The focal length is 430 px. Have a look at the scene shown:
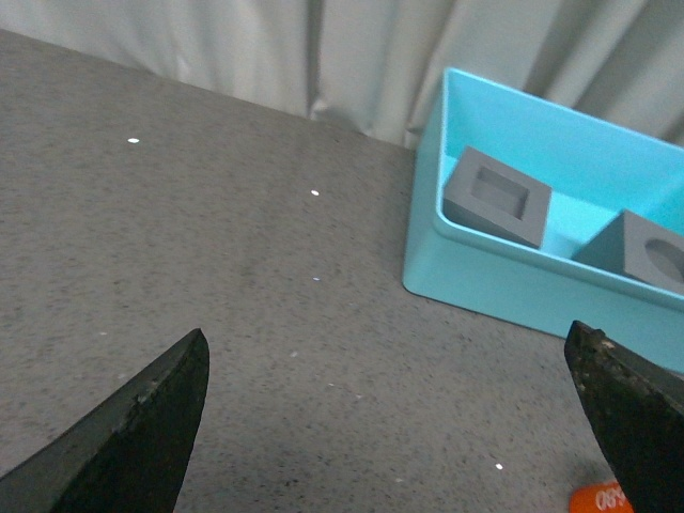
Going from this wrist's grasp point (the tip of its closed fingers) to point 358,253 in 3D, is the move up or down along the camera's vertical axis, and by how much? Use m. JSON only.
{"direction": "up", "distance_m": 0.028}

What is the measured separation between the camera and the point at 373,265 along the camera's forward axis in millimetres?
399

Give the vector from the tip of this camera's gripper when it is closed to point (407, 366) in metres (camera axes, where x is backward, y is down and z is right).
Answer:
(-0.241, 0.064, 0.043)

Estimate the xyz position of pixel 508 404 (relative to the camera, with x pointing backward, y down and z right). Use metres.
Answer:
(-0.344, 0.114, 0.135)

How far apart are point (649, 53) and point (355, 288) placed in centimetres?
38.4

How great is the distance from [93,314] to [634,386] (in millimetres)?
327

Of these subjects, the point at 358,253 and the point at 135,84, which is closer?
the point at 358,253

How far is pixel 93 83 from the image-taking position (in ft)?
1.521

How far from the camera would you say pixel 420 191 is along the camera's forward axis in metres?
0.405

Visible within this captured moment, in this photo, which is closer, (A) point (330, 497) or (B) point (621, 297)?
(A) point (330, 497)

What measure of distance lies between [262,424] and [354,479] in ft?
0.233

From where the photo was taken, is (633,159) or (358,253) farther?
(633,159)

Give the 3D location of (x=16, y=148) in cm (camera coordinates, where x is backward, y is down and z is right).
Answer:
(-38.3, -10.5, -29.5)

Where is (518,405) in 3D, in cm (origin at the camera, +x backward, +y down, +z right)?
(-34.5, 11.6, 14.4)

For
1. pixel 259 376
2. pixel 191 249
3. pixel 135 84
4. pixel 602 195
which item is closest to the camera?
pixel 259 376

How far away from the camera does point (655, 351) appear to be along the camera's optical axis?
0.378m

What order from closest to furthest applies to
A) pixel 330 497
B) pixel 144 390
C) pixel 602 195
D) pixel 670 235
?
1. pixel 144 390
2. pixel 330 497
3. pixel 670 235
4. pixel 602 195

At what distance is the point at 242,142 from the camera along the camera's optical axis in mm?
462

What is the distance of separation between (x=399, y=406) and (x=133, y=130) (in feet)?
1.217

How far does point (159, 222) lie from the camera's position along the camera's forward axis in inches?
14.61

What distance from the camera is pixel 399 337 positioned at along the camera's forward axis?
1.173 ft

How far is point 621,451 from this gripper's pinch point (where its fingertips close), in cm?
5.2

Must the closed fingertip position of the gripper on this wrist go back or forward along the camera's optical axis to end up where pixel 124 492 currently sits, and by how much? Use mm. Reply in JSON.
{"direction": "back", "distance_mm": 33}

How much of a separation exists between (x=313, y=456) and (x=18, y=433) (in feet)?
0.588

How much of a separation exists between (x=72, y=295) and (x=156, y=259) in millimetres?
65

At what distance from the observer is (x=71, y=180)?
37.6 centimetres

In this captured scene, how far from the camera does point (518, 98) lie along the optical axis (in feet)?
1.508
